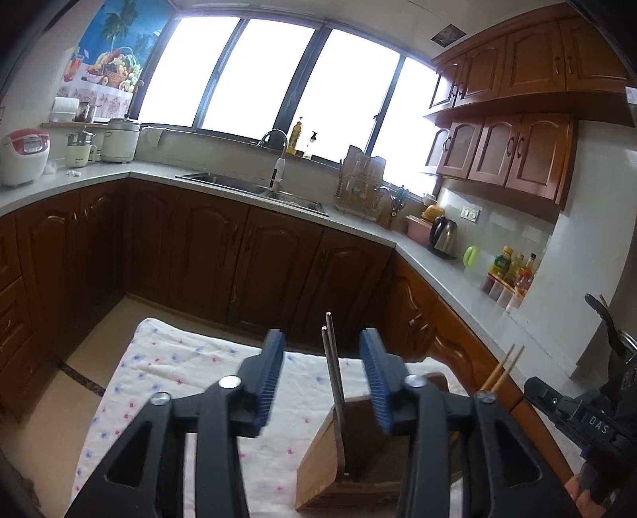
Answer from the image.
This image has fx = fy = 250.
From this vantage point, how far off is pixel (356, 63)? It's roughly 133.5cm from the lens.
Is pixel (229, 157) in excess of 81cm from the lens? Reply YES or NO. YES.
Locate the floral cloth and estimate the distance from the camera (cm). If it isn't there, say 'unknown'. (167, 371), 24.4cm
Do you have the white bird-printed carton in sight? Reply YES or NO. NO.
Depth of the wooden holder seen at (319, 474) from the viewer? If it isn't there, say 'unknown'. 12.3cm or so.
